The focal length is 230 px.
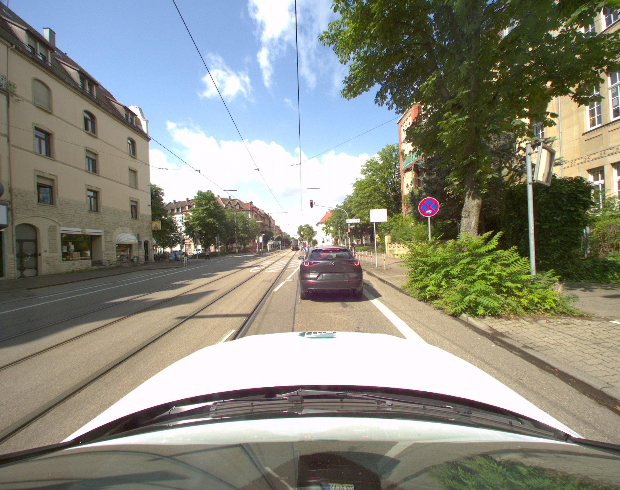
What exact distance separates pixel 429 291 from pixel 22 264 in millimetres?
24182

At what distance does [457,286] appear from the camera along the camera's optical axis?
4728 millimetres

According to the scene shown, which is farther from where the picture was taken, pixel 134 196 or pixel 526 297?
pixel 134 196

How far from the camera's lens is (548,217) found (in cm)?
684

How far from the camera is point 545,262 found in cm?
718

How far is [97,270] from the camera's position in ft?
66.6

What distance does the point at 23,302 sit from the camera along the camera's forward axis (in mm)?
8835

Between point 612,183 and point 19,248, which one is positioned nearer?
point 612,183

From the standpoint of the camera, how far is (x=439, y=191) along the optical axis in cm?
1042

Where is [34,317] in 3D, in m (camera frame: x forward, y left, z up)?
(6.08, 7.34, -1.91)

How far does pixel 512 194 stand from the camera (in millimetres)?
7737

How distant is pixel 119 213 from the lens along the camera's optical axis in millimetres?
23669

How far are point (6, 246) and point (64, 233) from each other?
12.4 feet

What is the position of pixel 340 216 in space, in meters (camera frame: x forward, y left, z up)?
(46.19, -5.16, 5.37)

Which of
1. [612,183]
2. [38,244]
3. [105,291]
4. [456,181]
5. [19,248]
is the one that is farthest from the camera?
[38,244]

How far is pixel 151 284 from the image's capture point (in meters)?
11.6

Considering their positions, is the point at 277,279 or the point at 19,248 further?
the point at 19,248

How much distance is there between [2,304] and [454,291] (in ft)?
51.6

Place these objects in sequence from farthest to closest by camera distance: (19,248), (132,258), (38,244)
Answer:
(132,258)
(38,244)
(19,248)

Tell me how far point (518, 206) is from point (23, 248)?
27.3 metres

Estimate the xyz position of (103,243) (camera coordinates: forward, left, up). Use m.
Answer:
(21.53, 19.54, -0.01)

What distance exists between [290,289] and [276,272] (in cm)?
552

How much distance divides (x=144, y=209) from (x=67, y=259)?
1077cm
